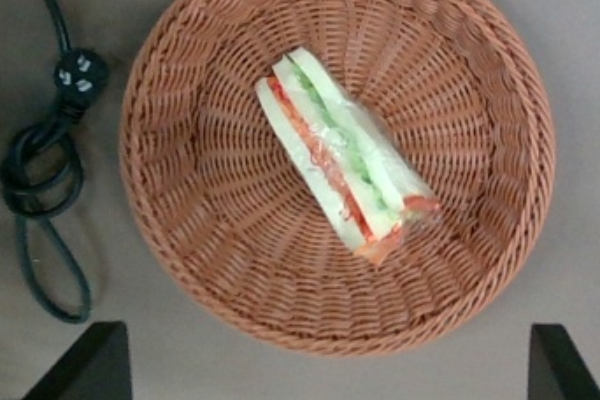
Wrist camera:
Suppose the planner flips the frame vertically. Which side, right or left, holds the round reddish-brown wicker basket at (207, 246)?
Left
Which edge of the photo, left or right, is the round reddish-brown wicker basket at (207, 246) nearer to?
Left
